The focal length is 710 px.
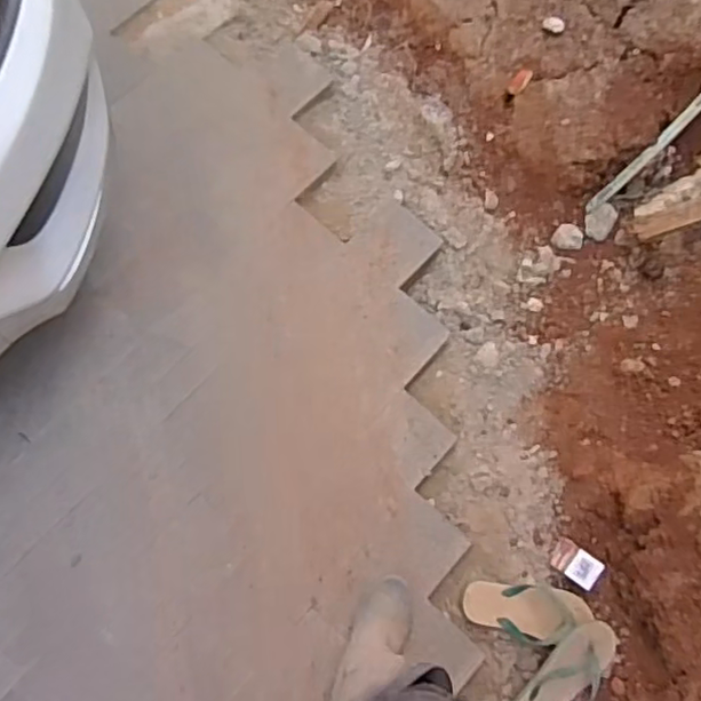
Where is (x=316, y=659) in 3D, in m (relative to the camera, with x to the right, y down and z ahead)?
(-0.068, 0.577, 1.280)

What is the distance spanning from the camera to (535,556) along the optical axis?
1458 millimetres

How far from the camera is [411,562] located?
138.7 centimetres

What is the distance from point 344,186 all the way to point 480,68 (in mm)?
470

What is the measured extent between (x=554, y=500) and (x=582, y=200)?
0.74 metres

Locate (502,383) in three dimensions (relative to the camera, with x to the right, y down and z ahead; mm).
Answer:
(327, 81, 1582)

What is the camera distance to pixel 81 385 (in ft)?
4.61

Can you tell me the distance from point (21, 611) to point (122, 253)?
29.24 inches

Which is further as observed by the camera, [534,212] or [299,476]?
[534,212]

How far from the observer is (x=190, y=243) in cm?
154.5

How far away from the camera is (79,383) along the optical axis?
4.622ft

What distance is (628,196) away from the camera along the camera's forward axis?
1.87 m

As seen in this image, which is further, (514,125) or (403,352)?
(514,125)

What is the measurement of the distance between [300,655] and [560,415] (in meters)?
0.74

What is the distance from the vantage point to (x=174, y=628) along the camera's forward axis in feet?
4.16

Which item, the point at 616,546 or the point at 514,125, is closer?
the point at 616,546

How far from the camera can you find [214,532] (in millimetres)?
1330

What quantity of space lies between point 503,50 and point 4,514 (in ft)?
5.11

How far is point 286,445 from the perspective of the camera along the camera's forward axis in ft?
4.59

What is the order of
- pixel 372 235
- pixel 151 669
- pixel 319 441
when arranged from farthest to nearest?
pixel 372 235
pixel 319 441
pixel 151 669

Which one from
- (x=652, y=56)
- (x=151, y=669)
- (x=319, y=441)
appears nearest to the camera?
(x=151, y=669)

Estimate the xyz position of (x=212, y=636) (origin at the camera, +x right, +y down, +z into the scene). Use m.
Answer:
(-0.261, 0.537, 1.276)

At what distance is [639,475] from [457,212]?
2.382 ft
